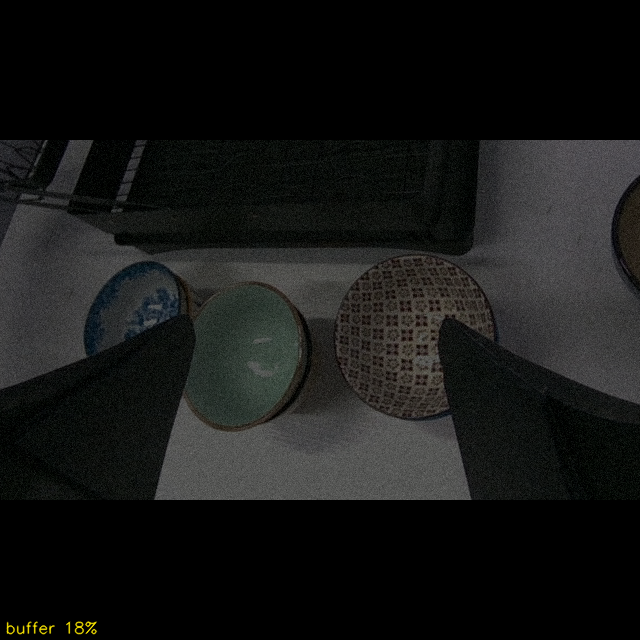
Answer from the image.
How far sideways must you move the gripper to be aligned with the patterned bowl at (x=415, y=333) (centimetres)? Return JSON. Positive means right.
{"right_cm": 7.5}
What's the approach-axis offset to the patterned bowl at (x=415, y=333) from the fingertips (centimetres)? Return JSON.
{"result_cm": 10.9}
